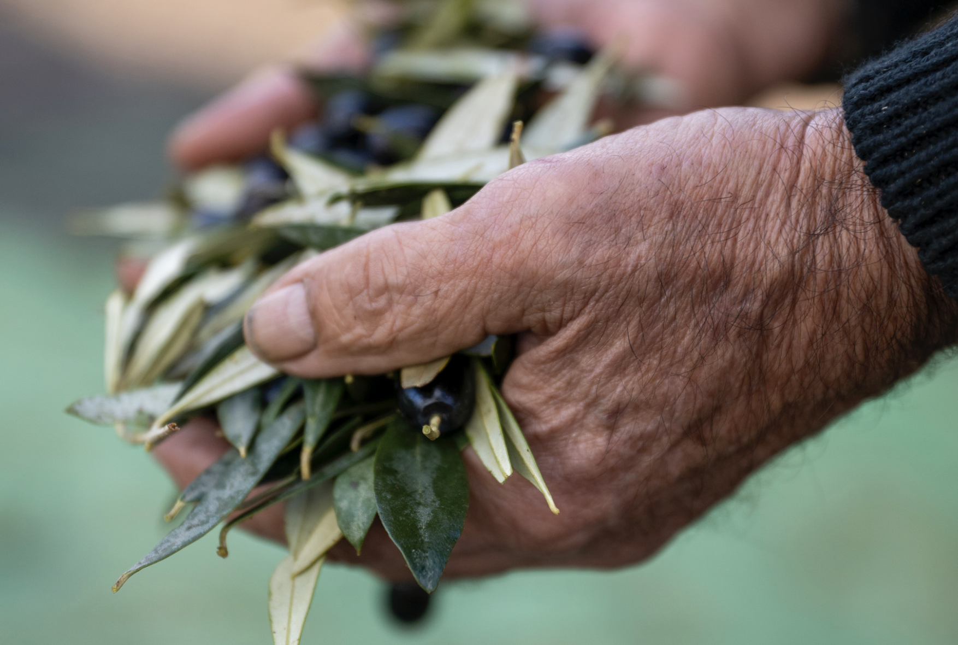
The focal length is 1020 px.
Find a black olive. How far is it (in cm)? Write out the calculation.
Pixel: (439, 399)
Endpoints: (409, 422), (473, 376)
Size in pixels = sqrt((473 - 409)^2 + (422 - 376)^2) = 79 px
Actual size: about 1.6 cm
Distance from the camera = focal length * actual size / size in pixels = 1020 * 1.6 / 79 = 20.7 cm
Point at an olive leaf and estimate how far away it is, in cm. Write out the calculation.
Pixel: (226, 490)
Endpoints: (115, 591), (303, 411)
Size in pixels = sqrt((303 - 115)^2 + (591 - 411)^2) = 260 px
Actual size: about 5.3 cm
Distance from the camera = focal length * actual size / size in pixels = 1020 * 5.3 / 260 = 20.8 cm
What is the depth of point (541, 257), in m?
0.20
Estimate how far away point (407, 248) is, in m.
0.20
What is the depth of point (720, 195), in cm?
20.5
